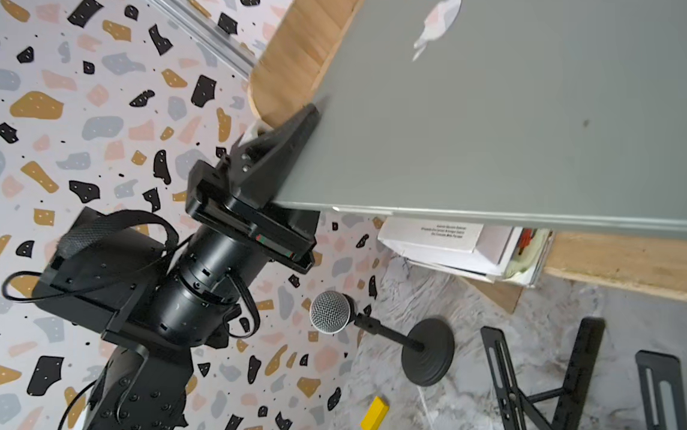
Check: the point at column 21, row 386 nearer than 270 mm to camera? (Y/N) N.
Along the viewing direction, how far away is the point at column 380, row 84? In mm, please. Somewhere near 243 mm.
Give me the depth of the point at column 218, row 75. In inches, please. Its depth is about 31.8 in.
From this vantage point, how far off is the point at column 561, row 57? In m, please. 0.130 m, roughly.
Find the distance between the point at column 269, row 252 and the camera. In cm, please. The camera is 30.6 cm from the point at column 269, row 252.
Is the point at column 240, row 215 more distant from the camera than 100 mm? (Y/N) Y.
